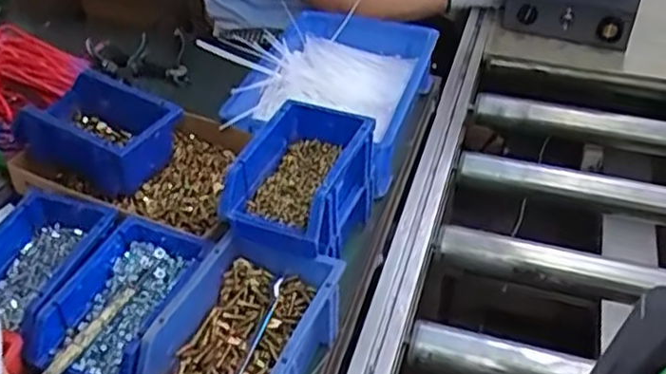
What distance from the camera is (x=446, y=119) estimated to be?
100.9 cm

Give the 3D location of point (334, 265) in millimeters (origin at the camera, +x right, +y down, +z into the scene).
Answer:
(2, 70, 629)

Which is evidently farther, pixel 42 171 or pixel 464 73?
pixel 464 73

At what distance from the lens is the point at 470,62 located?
3.752ft

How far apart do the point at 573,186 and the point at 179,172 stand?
1.633 ft

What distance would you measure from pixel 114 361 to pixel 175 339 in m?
0.060

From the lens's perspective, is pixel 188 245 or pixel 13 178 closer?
pixel 188 245

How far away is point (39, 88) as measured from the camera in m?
0.907

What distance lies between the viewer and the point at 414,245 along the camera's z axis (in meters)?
0.803

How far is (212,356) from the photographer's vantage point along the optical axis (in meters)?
0.616

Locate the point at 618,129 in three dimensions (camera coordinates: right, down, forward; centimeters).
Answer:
(40.5, -8.2, 98.8)

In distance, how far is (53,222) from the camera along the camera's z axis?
724 millimetres

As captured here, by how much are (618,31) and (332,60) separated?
17.34 inches

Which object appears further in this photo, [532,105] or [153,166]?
[532,105]

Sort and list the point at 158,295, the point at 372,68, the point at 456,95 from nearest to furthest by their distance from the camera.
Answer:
the point at 158,295, the point at 372,68, the point at 456,95

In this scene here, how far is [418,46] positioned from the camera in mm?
961

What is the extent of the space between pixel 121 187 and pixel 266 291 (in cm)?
19.9

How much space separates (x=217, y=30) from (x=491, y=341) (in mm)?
840

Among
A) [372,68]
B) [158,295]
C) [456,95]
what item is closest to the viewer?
[158,295]

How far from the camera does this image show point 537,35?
3.705 ft

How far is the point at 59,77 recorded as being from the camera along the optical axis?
0.924m

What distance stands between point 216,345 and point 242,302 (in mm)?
52

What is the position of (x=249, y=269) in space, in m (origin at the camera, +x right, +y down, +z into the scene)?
(-0.080, 0.078, 0.670)
